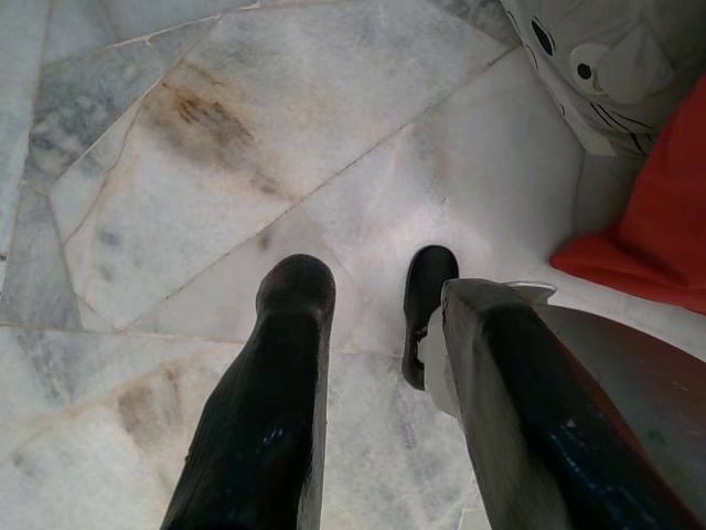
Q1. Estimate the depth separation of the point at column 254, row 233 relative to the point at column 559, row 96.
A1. 0.083m

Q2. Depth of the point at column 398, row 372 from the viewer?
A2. 0.616m

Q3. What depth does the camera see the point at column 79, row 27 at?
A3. 0.617m

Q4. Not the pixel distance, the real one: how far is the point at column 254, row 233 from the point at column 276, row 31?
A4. 0.276m

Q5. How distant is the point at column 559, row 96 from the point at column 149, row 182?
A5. 0.546m

